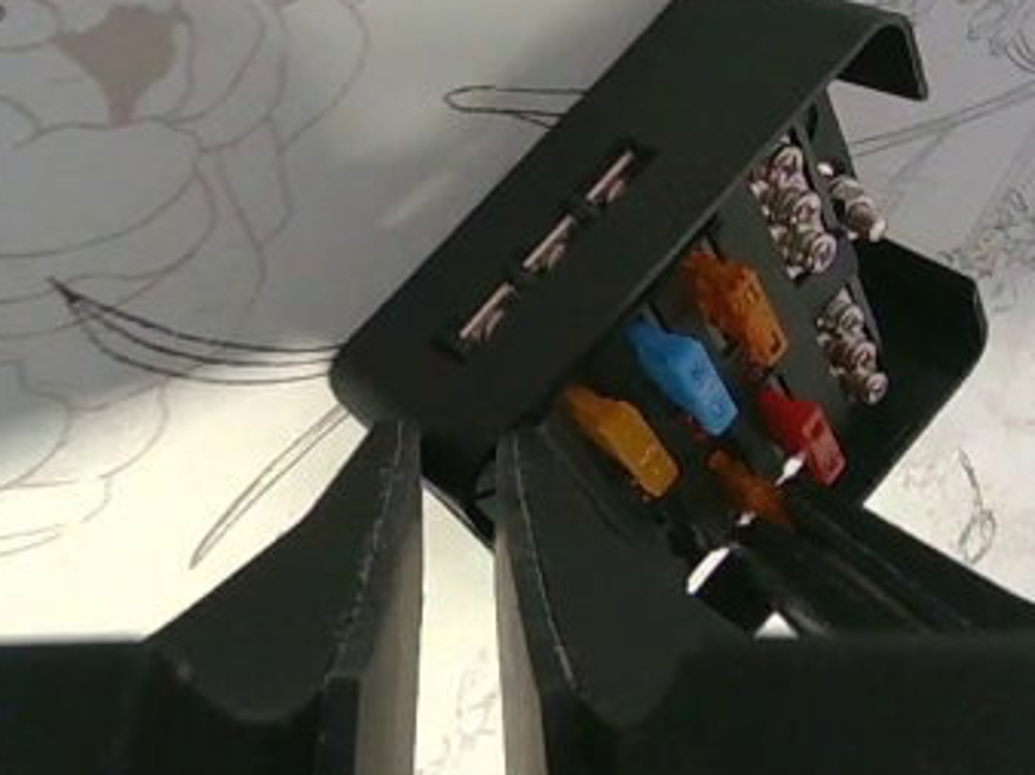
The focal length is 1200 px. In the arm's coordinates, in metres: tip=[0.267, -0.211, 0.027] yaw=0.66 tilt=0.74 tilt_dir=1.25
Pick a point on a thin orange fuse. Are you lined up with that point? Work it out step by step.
Thin orange fuse: pixel (733, 301)
Where the gripper would land, going straight down: (346, 390)
Error right in the image ≈ 0.047 m
Error up in the image ≈ 0.009 m
Image right, in the arm's axes = (cos(yaw), sin(yaw)) = (cos(0.66), sin(0.66)) = (0.790, 0.613)
Image up, in the arm's axes = (-sin(yaw), cos(yaw)) = (-0.613, 0.790)
Move = error right · image right + error up · image up = 0.047 · (0.790, 0.613) + 0.009 · (-0.613, 0.790) = (0.032, 0.036) m
New position = tip + move = (0.267, -0.211) + (0.032, 0.036) = (0.299, -0.175) m
Distance to move = √(0.032² + 0.036²) = 0.048 m
Lined up (within 0.02 m)? 0.048 ≥ 0.02, so no
